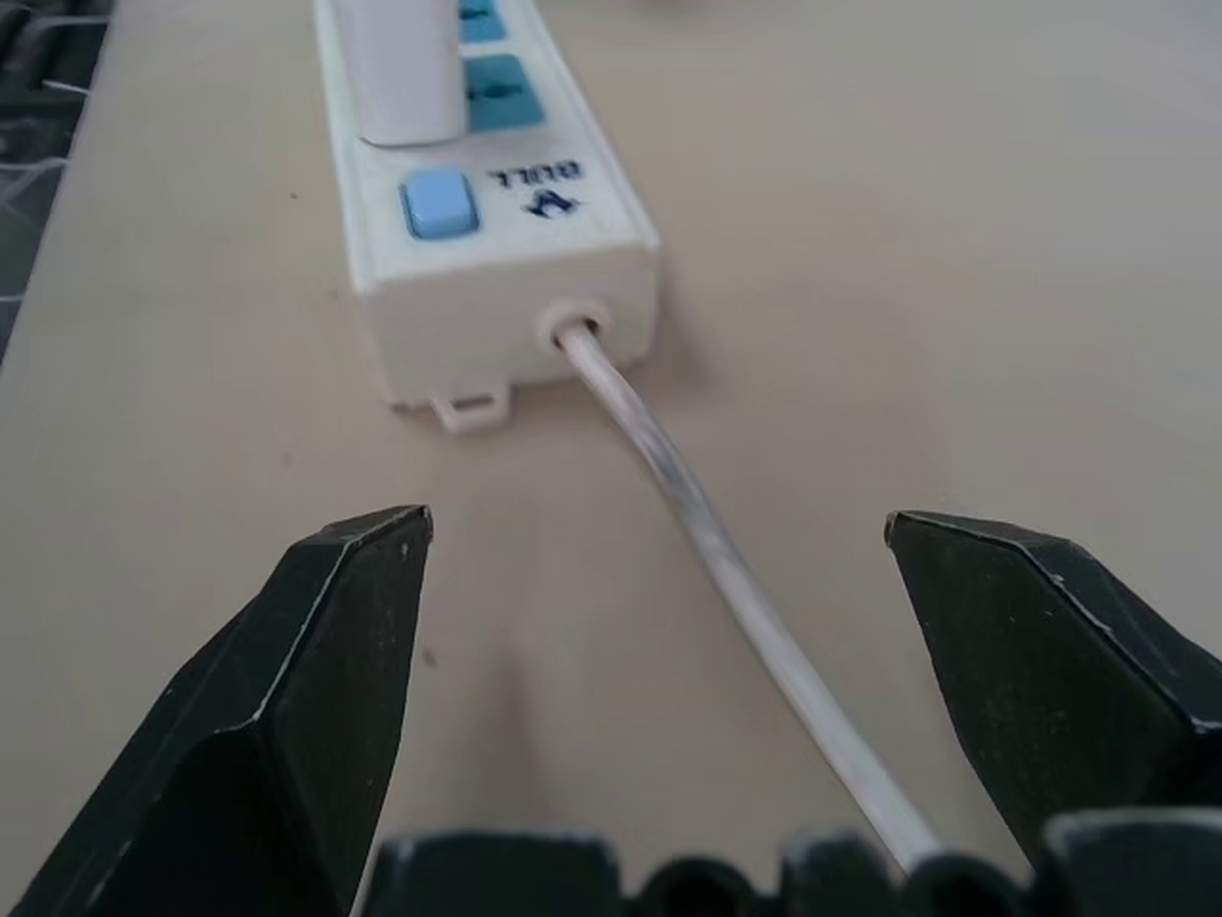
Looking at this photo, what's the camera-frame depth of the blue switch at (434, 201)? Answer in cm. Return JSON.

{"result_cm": 14.2}

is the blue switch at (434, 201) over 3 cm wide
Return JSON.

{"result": false}

